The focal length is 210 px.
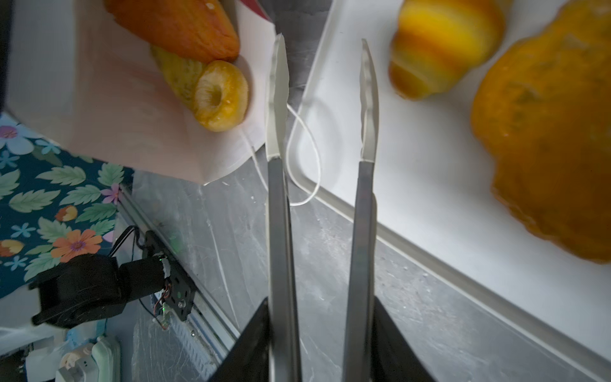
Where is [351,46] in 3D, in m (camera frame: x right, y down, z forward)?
(0.031, -0.126, 0.209)

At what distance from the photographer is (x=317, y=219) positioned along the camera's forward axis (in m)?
0.237

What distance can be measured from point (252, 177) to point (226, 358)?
0.806 ft

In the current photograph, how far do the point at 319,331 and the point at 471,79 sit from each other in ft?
0.860

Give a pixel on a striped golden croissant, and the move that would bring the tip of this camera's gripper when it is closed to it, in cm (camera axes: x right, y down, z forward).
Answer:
[443,43], offset (7.7, -13.2, 3.9)

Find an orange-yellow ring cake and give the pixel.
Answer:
(233, 104)

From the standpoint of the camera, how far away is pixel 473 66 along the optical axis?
0.143 meters

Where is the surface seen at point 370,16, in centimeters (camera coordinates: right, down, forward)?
(4.6, -14.6, 19.9)

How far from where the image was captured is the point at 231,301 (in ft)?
1.055

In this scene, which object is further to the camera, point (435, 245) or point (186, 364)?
point (186, 364)

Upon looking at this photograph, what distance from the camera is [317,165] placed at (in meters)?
0.228

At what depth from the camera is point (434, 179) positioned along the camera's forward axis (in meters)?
0.172

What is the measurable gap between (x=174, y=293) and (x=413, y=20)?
503mm

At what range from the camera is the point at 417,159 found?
0.178 m

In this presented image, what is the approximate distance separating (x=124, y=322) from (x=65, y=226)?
0.265m

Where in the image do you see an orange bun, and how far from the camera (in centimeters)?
(178, 26), 24.6 centimeters

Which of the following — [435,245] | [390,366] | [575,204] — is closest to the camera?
[390,366]

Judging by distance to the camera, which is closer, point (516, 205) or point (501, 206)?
point (516, 205)

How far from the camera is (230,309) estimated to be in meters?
0.323

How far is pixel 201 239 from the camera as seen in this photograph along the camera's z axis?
0.364m
